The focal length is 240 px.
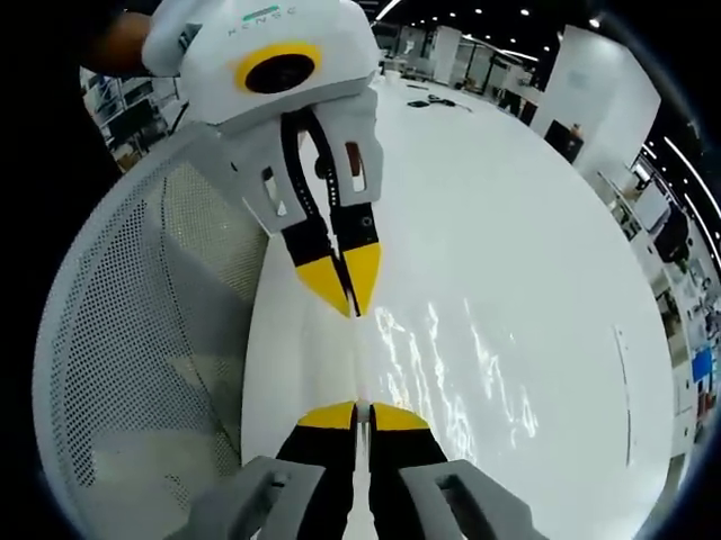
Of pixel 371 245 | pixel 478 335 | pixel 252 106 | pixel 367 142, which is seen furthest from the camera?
pixel 478 335

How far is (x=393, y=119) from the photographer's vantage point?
1.658 ft

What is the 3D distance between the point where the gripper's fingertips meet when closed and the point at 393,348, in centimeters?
8.3

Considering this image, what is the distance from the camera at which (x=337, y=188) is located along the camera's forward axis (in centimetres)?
11.2

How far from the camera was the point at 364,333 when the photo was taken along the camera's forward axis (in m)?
0.214

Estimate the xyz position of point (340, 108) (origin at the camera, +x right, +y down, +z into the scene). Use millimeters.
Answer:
(-10, -85, 88)

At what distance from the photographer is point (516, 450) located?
159 mm

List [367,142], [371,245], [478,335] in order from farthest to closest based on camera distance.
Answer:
[478,335]
[371,245]
[367,142]

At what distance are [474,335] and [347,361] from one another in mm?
131

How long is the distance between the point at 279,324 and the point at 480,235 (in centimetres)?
28.0

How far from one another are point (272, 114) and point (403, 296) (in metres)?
0.198

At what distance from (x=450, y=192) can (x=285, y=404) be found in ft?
1.204

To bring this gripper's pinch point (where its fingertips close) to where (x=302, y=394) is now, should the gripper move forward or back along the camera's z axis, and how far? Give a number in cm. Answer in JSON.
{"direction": "forward", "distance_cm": 5.3}

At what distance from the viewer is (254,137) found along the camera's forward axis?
0.284ft

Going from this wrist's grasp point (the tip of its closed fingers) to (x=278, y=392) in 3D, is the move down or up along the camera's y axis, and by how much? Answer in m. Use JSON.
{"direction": "down", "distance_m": 0.032}

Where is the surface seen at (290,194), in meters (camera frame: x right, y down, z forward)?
(-0.036, -0.048, 0.109)

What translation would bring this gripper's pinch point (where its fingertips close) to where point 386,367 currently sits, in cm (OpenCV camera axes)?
(1.1, 1.3, 7.2)

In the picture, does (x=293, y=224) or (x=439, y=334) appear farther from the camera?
(x=439, y=334)

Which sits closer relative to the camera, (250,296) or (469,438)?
(469,438)

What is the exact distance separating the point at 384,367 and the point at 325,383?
0.176 feet

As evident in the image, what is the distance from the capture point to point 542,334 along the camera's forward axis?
0.228 meters

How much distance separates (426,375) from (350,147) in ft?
0.615

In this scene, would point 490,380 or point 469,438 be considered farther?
point 490,380

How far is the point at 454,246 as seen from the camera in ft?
0.919

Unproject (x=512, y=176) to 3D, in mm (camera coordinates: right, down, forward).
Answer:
(353, -267, 429)

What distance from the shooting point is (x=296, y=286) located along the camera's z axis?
9.10 inches

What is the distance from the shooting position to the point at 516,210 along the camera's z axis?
350 mm
